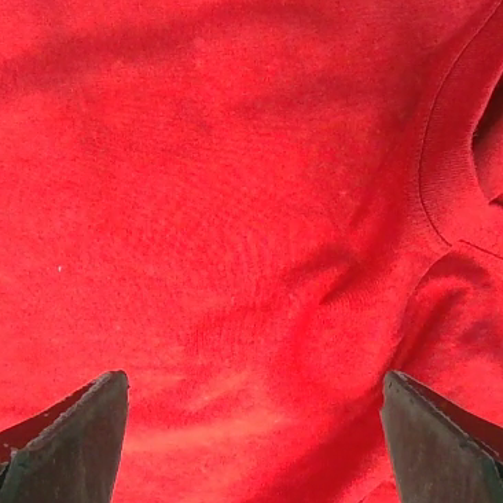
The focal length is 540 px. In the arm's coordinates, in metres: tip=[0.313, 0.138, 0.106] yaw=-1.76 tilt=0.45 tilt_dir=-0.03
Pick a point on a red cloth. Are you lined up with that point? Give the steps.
Red cloth: at (263, 194)
Going straight down, the gripper lands at: (271, 271)
Error right in the picture ≈ -0.003 m
Error up in the picture ≈ 0.033 m
Picture right, in the arm's axes = (cos(yaw), sin(yaw)) = (cos(-1.76), sin(-1.76)) = (-0.188, -0.982)
Picture up, in the arm's axes = (-sin(yaw), cos(yaw)) = (0.982, -0.188)
Move = error right · picture right + error up · picture up = -0.003 · (-0.188, -0.982) + 0.033 · (0.982, -0.188) = (0.033, -0.003) m
Target = tip + move = (0.313, 0.138) + (0.033, -0.003) = (0.346, 0.135) m
Distance to move = √(0.033² + (-0.003)²) = 0.033 m
Lined up (within 0.02 m)? 0.033 ≥ 0.02, so no
